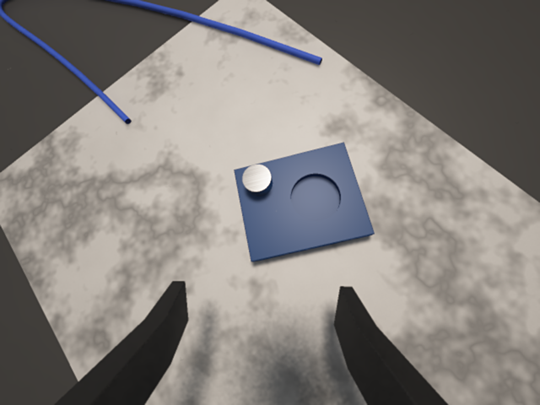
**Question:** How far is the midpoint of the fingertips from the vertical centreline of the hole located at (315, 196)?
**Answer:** 66 mm

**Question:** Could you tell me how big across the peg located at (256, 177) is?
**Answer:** 18 mm

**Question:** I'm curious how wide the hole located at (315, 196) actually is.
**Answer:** 32 mm

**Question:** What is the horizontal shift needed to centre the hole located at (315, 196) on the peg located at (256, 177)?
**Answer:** 38 mm

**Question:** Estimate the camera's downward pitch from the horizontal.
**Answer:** 74°

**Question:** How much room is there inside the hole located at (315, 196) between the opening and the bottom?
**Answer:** 5 mm

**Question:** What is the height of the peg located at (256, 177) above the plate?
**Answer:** 11 mm

